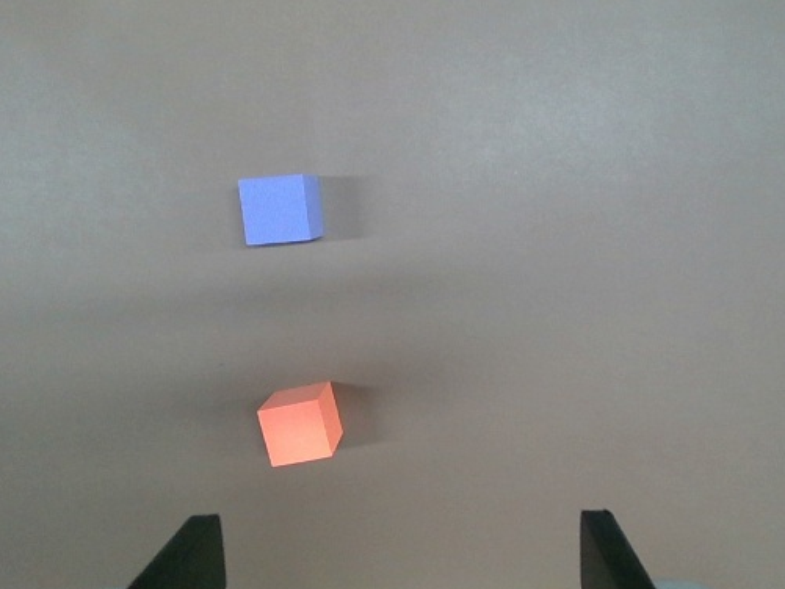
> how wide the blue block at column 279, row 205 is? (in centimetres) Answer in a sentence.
Width-wise, the blue block at column 279, row 205 comes in at 7.2 centimetres.
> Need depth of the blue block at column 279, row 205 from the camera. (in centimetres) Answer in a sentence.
The blue block at column 279, row 205 is at a depth of 54.1 centimetres.
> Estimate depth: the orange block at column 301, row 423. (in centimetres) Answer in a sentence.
The camera is separated from the orange block at column 301, row 423 by 58.6 centimetres.
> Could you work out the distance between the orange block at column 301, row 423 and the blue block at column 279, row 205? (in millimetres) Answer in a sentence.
From the orange block at column 301, row 423 to the blue block at column 279, row 205 it is 209 millimetres.
